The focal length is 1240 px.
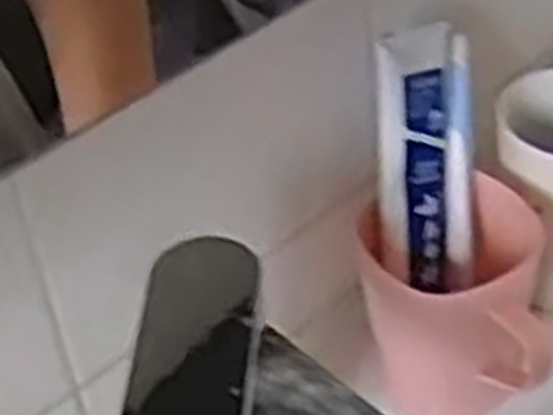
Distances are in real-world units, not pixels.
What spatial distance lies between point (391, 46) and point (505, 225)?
0.110 m

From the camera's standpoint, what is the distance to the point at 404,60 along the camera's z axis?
589mm

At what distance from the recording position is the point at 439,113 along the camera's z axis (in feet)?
1.993

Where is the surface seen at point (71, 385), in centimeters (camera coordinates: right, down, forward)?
(-9.2, 8.0, 56.6)

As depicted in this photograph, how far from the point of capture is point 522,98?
668 mm

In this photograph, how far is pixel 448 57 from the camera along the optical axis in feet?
2.008

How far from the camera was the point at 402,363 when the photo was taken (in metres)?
0.622

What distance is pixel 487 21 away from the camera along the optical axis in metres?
0.664

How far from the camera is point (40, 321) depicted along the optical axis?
21.26 inches

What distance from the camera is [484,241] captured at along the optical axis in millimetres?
633

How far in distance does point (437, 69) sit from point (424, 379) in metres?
0.155

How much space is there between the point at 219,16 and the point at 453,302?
1.940 ft

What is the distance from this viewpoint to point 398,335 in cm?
60.7

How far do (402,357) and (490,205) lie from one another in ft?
0.294

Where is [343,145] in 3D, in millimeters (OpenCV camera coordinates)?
(35, -32, 636)

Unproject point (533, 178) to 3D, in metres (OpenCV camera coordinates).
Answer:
(0.131, -0.015, 0.626)

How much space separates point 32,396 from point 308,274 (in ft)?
0.573
